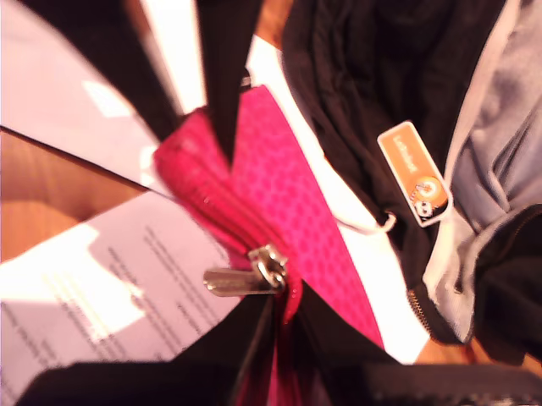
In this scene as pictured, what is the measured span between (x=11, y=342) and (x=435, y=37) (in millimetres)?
400

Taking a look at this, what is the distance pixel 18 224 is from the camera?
206 mm

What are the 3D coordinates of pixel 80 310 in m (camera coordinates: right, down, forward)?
(-0.102, 0.055, 0.202)

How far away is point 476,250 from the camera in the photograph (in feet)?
1.127

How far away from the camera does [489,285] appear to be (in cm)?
30.6

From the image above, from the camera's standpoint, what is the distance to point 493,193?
0.349m

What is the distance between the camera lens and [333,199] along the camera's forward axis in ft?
1.059

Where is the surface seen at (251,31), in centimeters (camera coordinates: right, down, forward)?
(-0.6, -4.2, 9.4)

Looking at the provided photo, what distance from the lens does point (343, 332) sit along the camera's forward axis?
90mm

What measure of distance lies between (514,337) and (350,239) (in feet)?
0.490

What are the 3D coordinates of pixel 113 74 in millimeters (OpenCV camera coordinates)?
(-39, -32, 93)

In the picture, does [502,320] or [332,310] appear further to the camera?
[502,320]

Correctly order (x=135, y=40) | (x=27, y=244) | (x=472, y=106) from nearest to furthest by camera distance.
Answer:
(x=135, y=40) < (x=27, y=244) < (x=472, y=106)

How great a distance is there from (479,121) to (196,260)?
0.287 meters

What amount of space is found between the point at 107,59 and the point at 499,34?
362mm

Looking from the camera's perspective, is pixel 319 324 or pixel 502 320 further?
pixel 502 320

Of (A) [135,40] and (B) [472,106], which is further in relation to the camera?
(B) [472,106]

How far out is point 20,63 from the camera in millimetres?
248

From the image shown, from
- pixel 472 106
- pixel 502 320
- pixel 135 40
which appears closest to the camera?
pixel 135 40

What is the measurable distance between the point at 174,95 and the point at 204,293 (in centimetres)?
15.7

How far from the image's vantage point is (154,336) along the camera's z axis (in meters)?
0.212

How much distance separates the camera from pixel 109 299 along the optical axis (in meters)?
0.210

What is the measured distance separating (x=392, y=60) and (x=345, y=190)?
163mm
